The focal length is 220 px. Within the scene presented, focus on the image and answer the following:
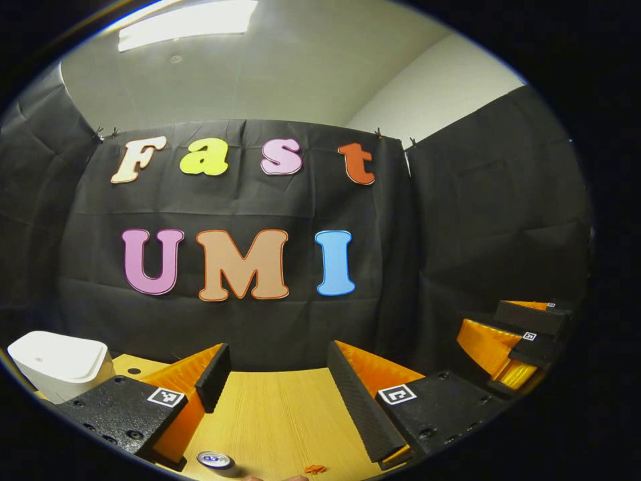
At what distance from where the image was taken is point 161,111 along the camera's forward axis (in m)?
1.243

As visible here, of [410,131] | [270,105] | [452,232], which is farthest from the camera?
[270,105]

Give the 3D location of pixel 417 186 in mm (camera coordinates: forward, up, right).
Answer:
(940, 297, 490)

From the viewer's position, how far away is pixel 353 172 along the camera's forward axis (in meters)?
0.908

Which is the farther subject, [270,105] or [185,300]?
[270,105]

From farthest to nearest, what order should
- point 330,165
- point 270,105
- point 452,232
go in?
point 270,105 → point 330,165 → point 452,232

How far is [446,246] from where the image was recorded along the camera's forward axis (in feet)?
2.562

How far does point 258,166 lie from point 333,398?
40.09 inches

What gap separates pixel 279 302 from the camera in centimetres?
75.9

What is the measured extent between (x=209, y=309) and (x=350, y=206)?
74.0cm

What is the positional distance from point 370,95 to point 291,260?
1.780 meters

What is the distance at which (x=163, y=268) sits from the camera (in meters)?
0.654

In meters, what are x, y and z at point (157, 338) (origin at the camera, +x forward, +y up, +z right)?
(0.588, -0.471, -0.644)

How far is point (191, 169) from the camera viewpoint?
0.740m

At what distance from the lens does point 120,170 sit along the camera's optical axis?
0.619 meters

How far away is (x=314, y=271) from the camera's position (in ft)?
2.640

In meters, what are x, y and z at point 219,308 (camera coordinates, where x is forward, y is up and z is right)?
(0.699, -0.301, -0.375)

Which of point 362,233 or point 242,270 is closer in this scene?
point 242,270

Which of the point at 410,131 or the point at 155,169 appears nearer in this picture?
the point at 155,169

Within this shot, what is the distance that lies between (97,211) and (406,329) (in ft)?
5.028

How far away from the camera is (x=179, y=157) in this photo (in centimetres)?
73.1

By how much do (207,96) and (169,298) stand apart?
6.268 ft

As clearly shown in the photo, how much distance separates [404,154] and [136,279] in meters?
1.459
